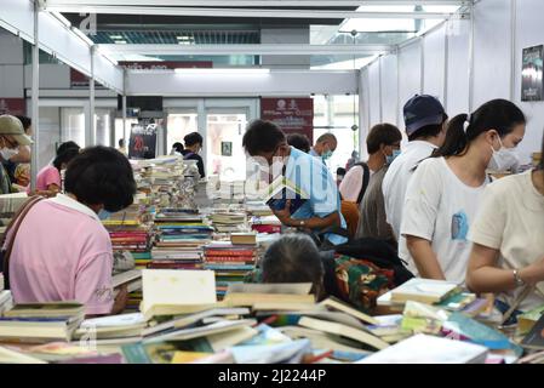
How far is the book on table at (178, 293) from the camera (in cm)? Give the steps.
Edge pixels: (142, 294), (216, 295)
True size ≈ 20.2 cm
Apparent size = √((216 − 142)² + (295 − 294)²) = 74 px
Focal length ≈ 750 px
Depth = focal length × true size / apparent size = 750 × 20.2 / 74 = 204.7 cm
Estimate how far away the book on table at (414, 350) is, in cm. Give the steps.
Edge pixels: (357, 361), (484, 361)
True size ≈ 25.7 cm
Apparent size = 484 − 357 = 127 px
Depth = focal length × true size / apparent size = 750 × 25.7 / 127 = 151.8 cm
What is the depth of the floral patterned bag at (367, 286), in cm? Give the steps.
Edge pixels: (335, 280), (393, 280)
True size ≈ 20.1 cm
Apparent size = 393 − 335 = 58 px
Depth = focal length × true size / apparent size = 750 × 20.1 / 58 = 259.9 cm
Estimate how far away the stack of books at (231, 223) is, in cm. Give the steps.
Edge pixels: (210, 221), (248, 222)
True size ≈ 26.1 cm
Apparent size = √((248 − 210)² + (222 − 221)²) = 38 px
Depth = focal length × true size / apparent size = 750 × 26.1 / 38 = 515.1 cm
